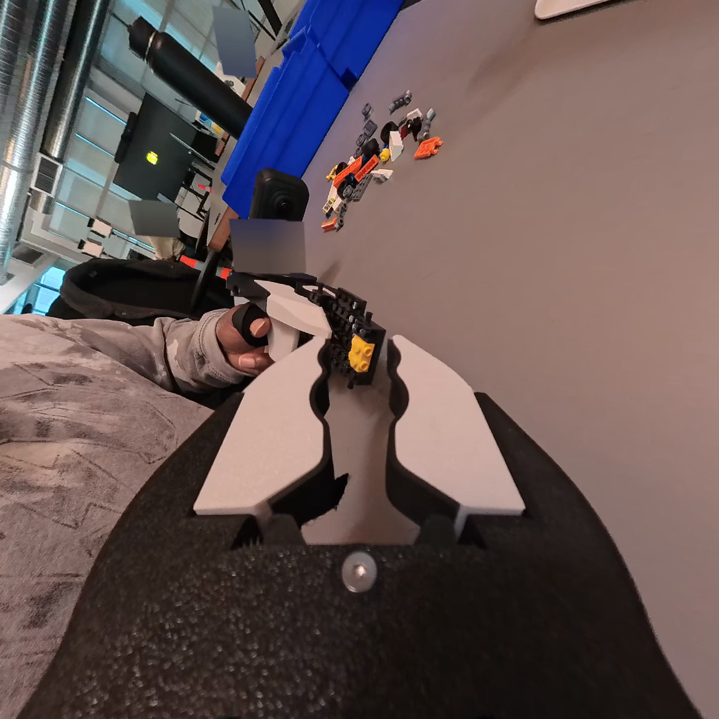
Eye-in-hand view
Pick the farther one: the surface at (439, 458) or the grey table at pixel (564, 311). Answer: grey table at pixel (564, 311)
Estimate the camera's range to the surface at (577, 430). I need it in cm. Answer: 13.1
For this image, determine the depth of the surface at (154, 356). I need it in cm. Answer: 39.8
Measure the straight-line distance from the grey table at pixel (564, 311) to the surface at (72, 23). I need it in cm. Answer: 726.4
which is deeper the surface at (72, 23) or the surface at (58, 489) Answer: surface at (72, 23)
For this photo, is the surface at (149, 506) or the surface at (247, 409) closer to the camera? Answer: surface at (149, 506)
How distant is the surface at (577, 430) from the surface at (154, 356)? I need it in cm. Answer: 45.4
